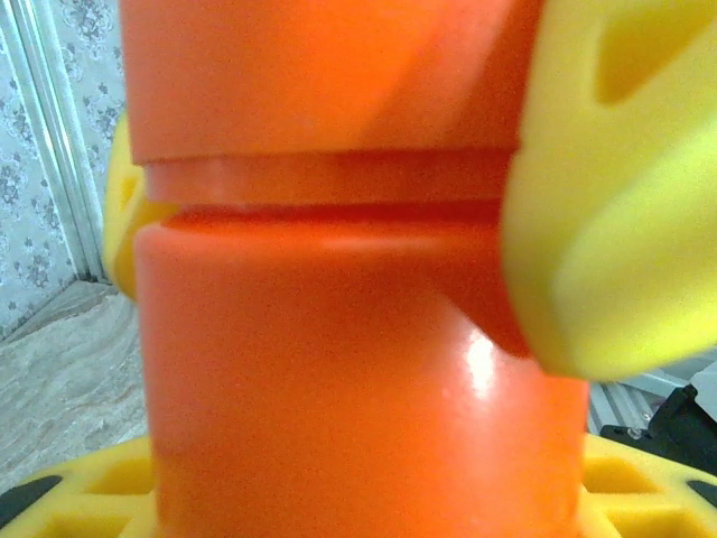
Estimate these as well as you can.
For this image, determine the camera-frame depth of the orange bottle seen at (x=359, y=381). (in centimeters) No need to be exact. 5 centimeters
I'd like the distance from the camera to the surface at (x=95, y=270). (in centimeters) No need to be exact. 71 centimeters
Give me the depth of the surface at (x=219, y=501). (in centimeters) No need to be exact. 5 centimeters
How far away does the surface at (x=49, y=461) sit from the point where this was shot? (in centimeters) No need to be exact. 42 centimeters
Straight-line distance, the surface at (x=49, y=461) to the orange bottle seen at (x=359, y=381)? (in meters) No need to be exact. 0.51 meters
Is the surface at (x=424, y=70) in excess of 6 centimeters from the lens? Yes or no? No
